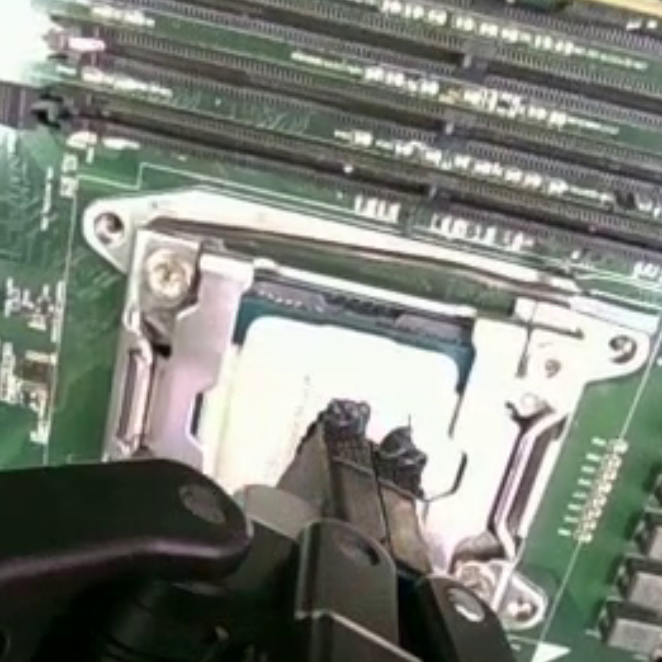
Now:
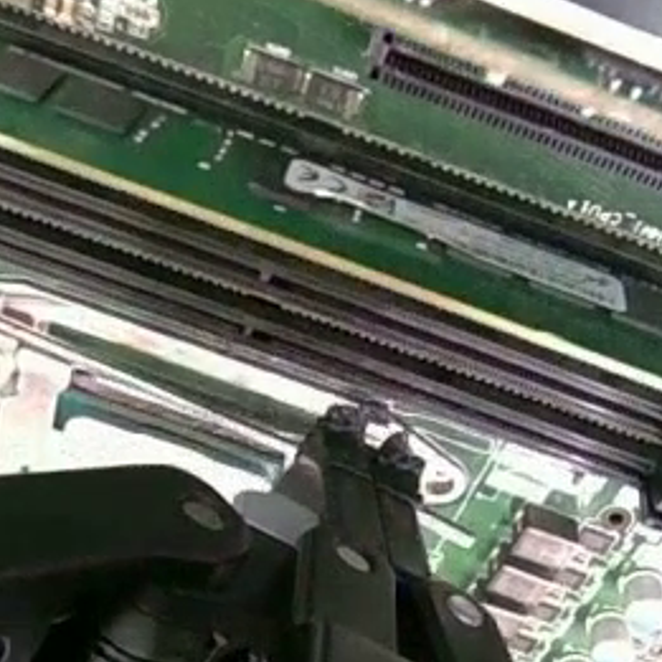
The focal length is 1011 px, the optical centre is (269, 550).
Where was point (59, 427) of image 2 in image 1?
[238, 340]
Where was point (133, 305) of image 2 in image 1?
[312, 193]
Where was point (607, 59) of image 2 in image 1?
out of view
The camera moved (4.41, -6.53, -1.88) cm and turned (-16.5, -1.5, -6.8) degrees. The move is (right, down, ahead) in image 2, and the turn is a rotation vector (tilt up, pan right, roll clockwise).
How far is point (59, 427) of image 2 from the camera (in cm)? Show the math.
Same point in image 1: (238, 340)
Lens distortion: small
Without the rotation = (238, 340) rotated by (16.5, 1.5, 6.8) degrees = (309, 7)
Parallax in y = 7 - 427 = -420 px
Pixels from centre = 7 - 550 = -543 px
Depth = (focal length * move down - pixels from centre * move ahead) / parallax = (1011 * (-6.53) - (-543) * (-1.88)) / (-420) = (-6601.83 - 1020.84) / (-420) = -7622.67 / (-420) = 18.1 cm
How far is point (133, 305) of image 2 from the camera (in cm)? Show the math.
Same point in image 1: (312, 193)
Lens distortion: small
Without the rotation = (312, 193) rotated by (16.5, 1.5, 6.8) degrees = (416, -172)
Parallax in y = -172 - 305 = -477 px
Pixels from centre = -172 - 550 = -722 px
Depth = (focal length * move down - pixels from centre * move ahead) / parallax = (1011 * (-6.53) - (-722) * (-1.88)) / (-477) = (-6601.83 - 1357.36) / (-477) = -7959.19 / (-477) = 16.7 cm
